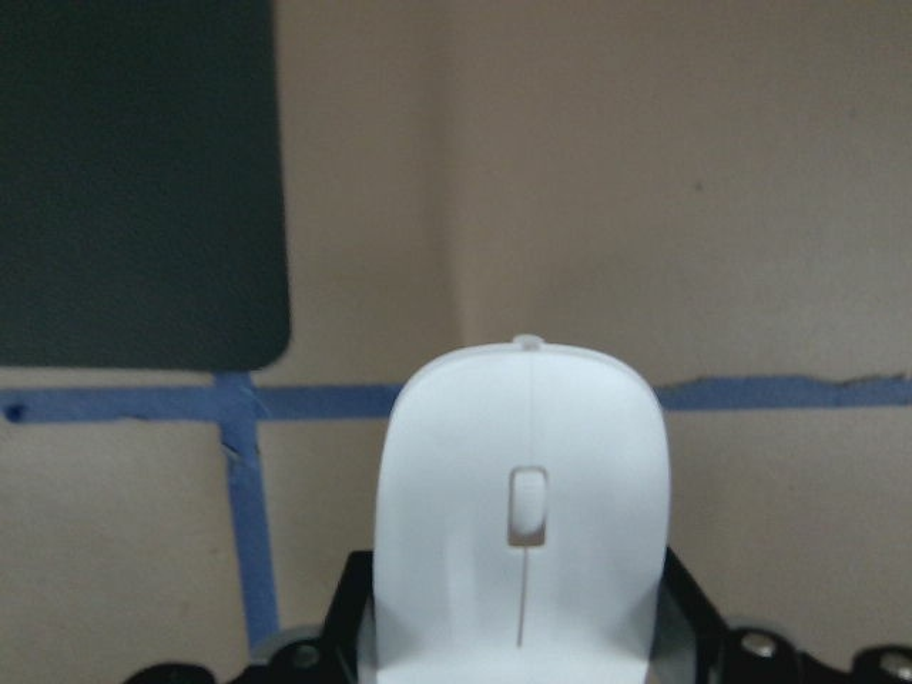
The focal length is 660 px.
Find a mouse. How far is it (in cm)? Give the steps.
Pixel: (520, 533)
Endpoints: (376, 509), (669, 509)
Apparent size = 669 - 376 = 293 px
Actual size: about 5.9 cm
Depth = focal length * actual size / apparent size = 660 * 5.9 / 293 = 13.3 cm
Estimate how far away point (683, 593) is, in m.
0.128
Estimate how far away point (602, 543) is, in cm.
13.3
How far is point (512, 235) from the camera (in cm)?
16.8
